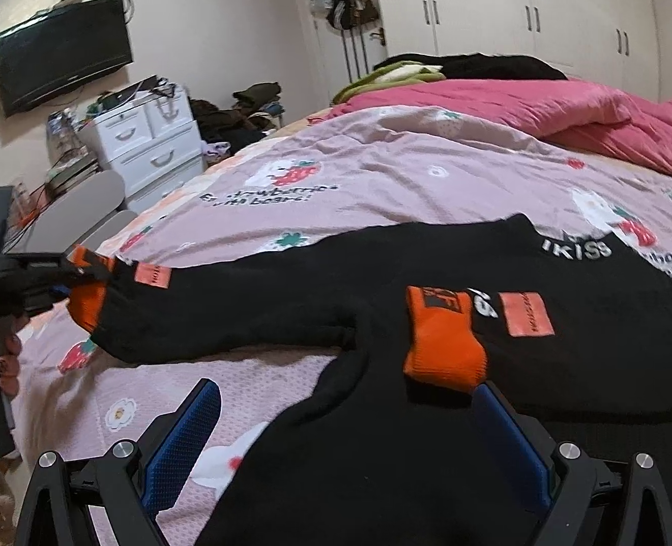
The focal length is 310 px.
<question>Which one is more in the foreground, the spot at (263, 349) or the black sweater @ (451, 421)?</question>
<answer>black sweater @ (451, 421)</answer>
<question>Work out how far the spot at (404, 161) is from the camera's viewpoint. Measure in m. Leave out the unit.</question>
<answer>0.506</answer>
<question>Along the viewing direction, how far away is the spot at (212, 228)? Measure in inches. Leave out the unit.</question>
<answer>16.9</answer>
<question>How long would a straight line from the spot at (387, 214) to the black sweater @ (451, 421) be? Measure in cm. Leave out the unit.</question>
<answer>26.4</answer>
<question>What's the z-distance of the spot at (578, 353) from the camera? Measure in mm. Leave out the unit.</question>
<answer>171</answer>
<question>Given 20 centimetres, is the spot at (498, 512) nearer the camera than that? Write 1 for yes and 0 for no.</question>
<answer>1</answer>
